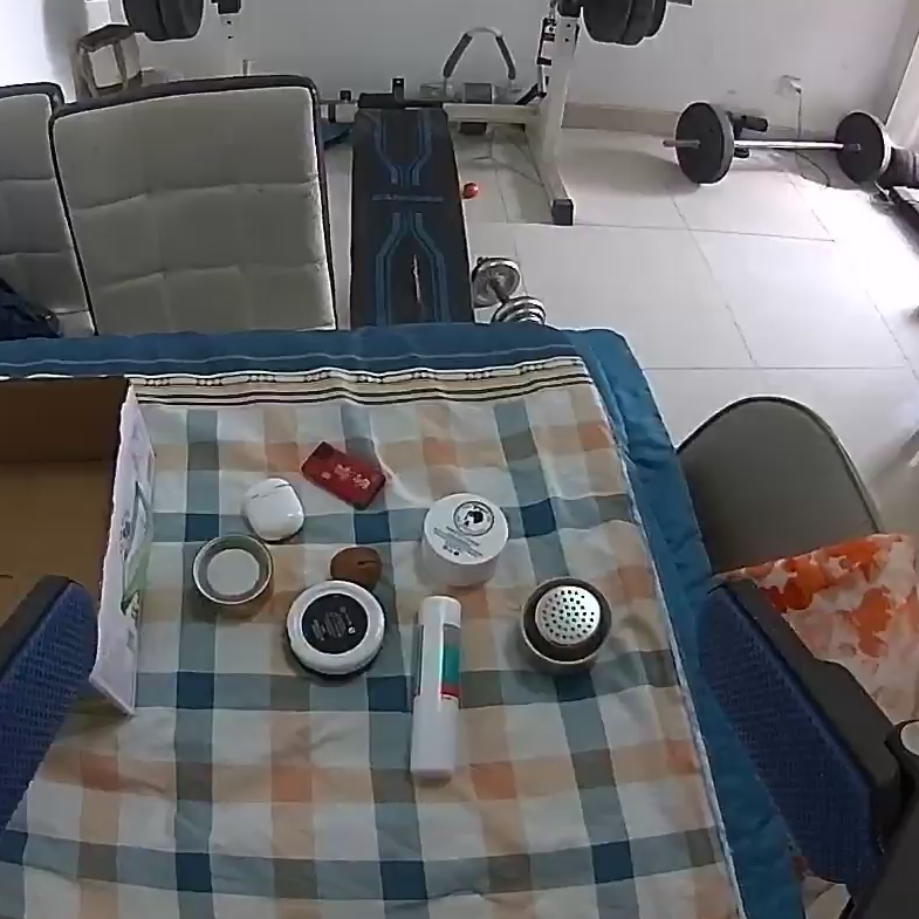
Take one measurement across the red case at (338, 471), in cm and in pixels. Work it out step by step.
True size ~ 7.0 cm
Edges: (309, 455), (377, 493)
Size in the image = sqrt((377 - 309)**2 + (493 - 455)**2) = 78 px
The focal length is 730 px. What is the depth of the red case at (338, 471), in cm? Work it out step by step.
Depth = focal length * true size / size in the image = 730 * 7.0 / 78 = 65.5 cm
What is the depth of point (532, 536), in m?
0.584
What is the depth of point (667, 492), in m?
0.619
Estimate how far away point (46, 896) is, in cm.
37.1
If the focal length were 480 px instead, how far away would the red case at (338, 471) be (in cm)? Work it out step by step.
Depth = focal length * true size / size in the image = 480 * 7.0 / 78 = 43.1 cm
